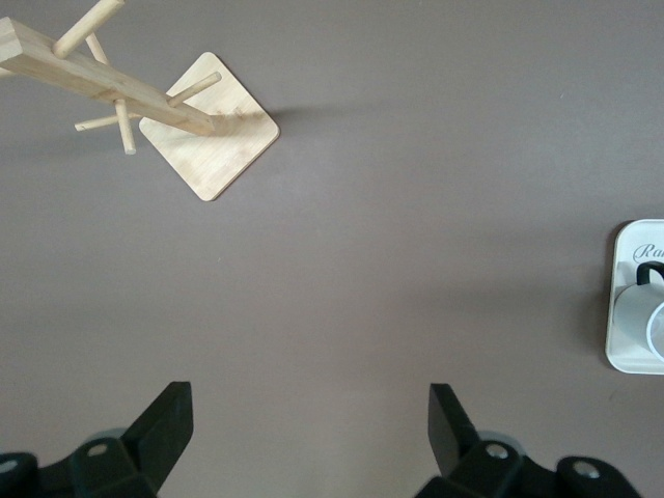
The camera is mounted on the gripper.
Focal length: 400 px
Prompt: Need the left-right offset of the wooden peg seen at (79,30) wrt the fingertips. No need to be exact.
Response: 17 cm to the left

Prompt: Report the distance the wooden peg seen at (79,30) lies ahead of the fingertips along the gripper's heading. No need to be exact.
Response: 14 cm

